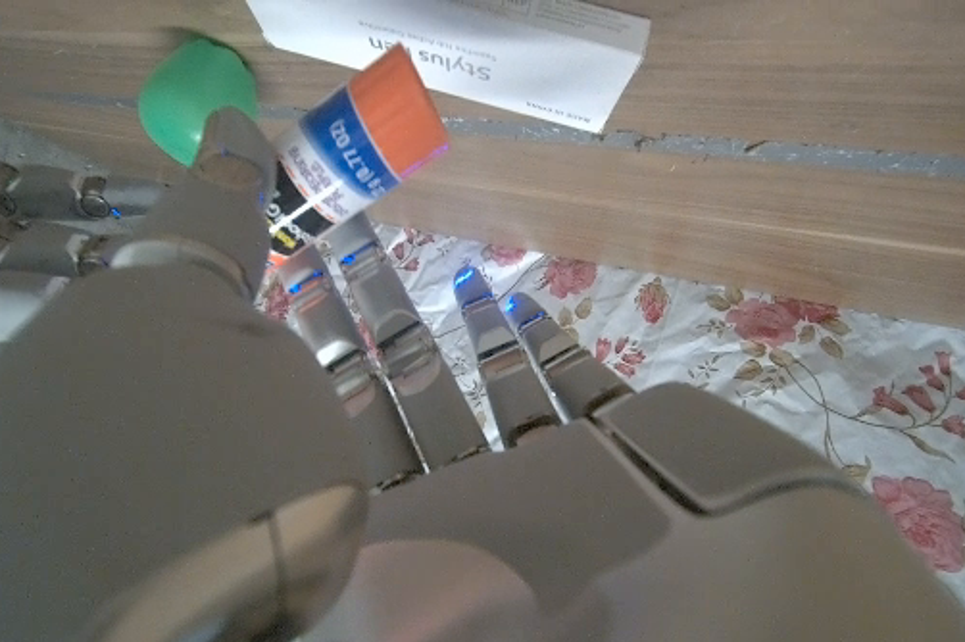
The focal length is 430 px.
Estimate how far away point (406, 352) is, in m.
0.12
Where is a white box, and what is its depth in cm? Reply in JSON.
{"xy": [533, 56], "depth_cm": 19.3}
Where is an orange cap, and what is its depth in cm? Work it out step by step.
Position in the image: (393, 102)
Opposite edges: (367, 128), (429, 96)
Size in the image = √((429 - 367)² + (128 - 96)²) = 70 px
Physical size ≈ 1.7 cm
Distance = focal length × physical size / size in the image = 430 × 1.7 / 70 = 10.4 cm
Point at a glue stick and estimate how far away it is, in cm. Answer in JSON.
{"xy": [368, 137], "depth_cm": 10.8}
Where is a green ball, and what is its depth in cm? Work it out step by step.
Position in the image: (200, 83)
Opposite edges: (146, 132), (242, 66)
Size in the image = √((242 - 146)² + (132 - 66)²) = 116 px
Physical size ≈ 7.3 cm
Distance = focal length × physical size / size in the image = 430 × 7.3 / 116 = 27.1 cm
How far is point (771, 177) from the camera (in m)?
0.26
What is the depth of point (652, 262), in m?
0.46
